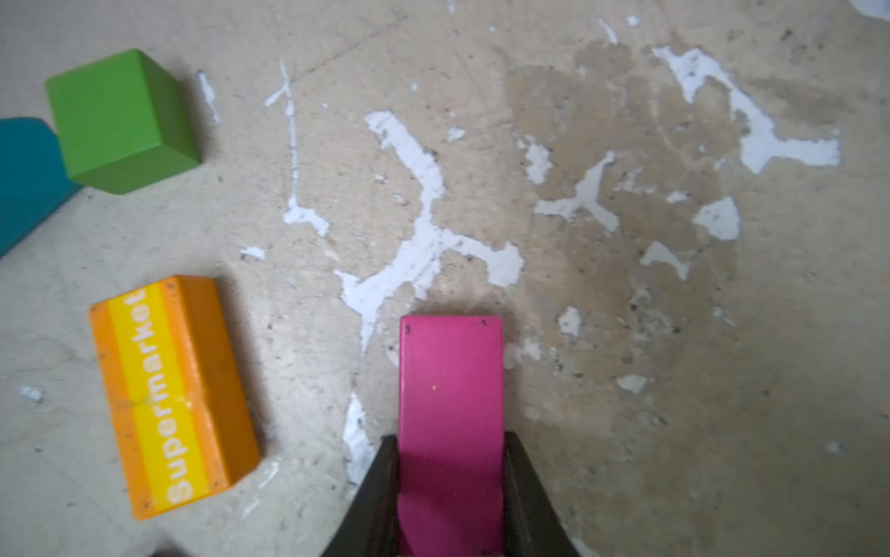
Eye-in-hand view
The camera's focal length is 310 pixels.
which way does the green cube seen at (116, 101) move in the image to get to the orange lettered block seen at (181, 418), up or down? down
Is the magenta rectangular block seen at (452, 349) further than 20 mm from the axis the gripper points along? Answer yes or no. yes
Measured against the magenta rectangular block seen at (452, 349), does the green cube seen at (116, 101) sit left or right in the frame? left
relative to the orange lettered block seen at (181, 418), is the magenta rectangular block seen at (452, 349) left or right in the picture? right
